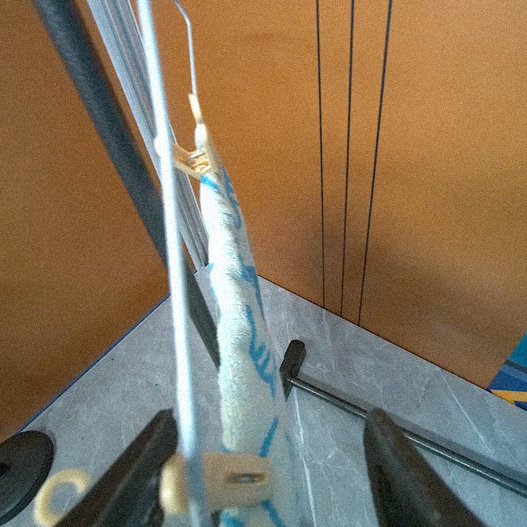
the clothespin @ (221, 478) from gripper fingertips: 20 millimeters.
